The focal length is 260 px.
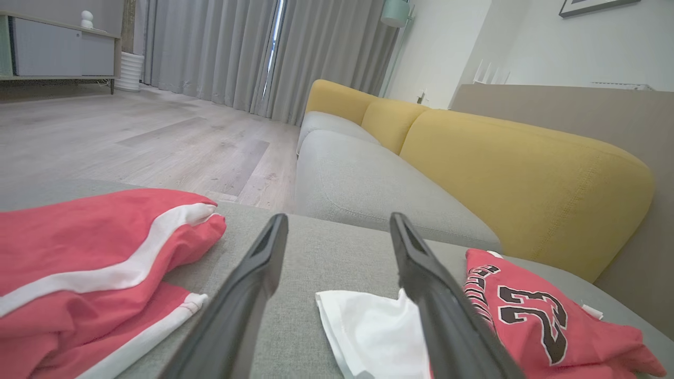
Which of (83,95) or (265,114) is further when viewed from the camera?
(265,114)

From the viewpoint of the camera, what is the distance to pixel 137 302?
0.561 ft

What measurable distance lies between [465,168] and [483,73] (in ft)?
3.467

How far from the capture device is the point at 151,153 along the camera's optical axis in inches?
53.19

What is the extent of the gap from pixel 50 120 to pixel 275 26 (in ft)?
8.307

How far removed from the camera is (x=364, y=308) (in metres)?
0.246

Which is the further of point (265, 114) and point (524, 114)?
point (265, 114)

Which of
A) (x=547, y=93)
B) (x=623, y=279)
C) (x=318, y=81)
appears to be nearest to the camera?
(x=623, y=279)

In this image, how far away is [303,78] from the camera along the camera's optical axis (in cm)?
329.9

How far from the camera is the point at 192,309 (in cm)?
19.1

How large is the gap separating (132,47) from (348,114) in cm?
226.4

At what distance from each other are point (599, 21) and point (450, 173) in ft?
3.551

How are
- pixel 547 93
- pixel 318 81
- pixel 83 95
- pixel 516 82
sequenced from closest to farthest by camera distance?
1. pixel 547 93
2. pixel 516 82
3. pixel 83 95
4. pixel 318 81

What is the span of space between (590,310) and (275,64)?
3.593m

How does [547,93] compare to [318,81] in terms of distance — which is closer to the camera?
[547,93]

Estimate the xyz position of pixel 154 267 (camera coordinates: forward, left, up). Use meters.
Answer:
(0.191, 0.138, -0.050)

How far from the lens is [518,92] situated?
1251 millimetres

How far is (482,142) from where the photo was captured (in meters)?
0.982

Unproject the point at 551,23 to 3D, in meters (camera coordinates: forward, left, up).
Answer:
(1.420, -1.243, 1.035)

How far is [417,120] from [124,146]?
1.650 metres

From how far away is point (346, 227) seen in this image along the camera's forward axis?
0.437 metres

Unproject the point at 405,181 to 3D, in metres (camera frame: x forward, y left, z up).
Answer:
(0.888, -0.236, 0.068)

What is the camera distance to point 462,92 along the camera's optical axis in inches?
67.17
